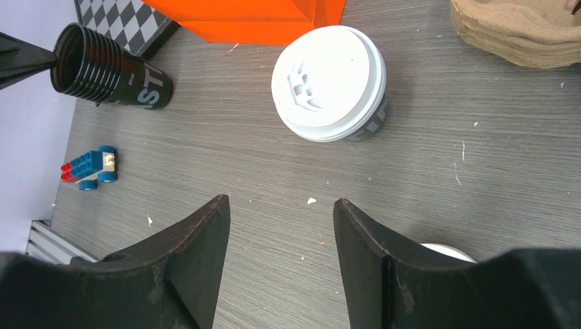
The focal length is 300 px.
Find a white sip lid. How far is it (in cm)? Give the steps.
Location: (329, 68)
Endpoints: (280, 115), (377, 50)
Apparent size = sqrt((377 - 280)**2 + (115 - 50)**2) = 117 px
Physical size ~ 8.5 cm
Depth = focal length * physical size / apparent size = 300 * 8.5 / 117 = 21.8 cm
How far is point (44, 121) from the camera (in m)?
0.636
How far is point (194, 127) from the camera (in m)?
0.432
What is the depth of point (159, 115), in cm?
47.7
